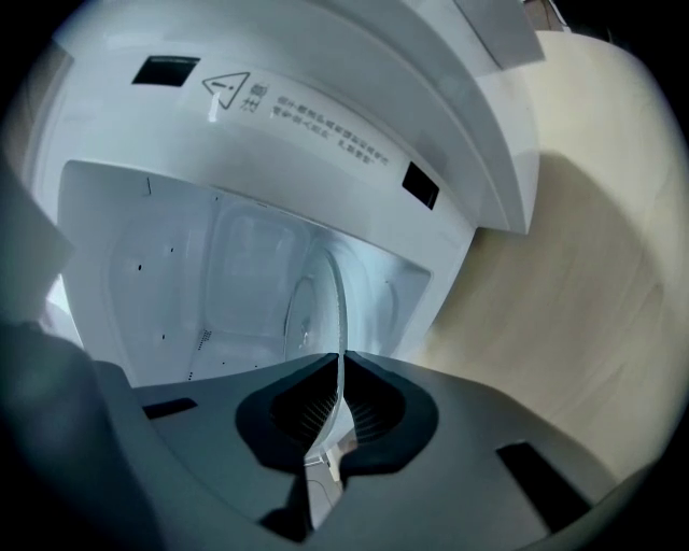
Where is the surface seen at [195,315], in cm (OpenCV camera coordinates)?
(-26.4, 7.7, 23.1)

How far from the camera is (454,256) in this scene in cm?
8.8

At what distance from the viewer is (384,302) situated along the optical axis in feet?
0.412

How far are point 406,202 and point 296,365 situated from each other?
0.098 m

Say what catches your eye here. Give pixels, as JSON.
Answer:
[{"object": "clear glass turntable plate", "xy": [318, 313]}]

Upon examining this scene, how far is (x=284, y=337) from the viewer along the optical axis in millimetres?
333

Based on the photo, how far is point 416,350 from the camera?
113mm

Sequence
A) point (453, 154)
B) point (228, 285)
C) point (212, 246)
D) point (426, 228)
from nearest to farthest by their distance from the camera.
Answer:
point (453, 154)
point (426, 228)
point (212, 246)
point (228, 285)

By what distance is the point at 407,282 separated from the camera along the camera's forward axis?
0.106m

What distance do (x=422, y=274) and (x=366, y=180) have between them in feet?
0.225

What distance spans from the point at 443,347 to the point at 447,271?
0.068 metres

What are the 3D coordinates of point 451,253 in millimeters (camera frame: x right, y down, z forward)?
(65, -12, 85)

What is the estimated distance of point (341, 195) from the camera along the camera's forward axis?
0.050 m

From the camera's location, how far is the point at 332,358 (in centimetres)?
9.6

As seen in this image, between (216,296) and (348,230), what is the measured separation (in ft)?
1.077

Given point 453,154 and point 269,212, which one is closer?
point 453,154

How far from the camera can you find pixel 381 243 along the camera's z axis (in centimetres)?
6.3

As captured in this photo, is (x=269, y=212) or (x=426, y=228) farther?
(x=269, y=212)
